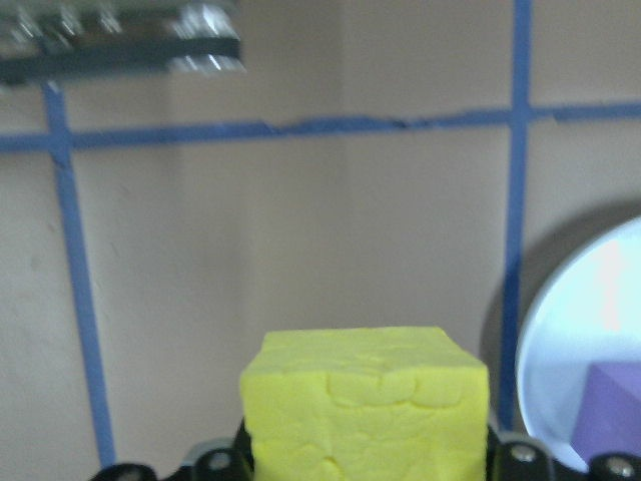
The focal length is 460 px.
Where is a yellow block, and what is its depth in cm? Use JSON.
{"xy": [368, 404], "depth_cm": 11.4}
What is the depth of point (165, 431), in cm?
30.3
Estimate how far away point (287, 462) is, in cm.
11.3
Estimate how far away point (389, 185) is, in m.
0.28
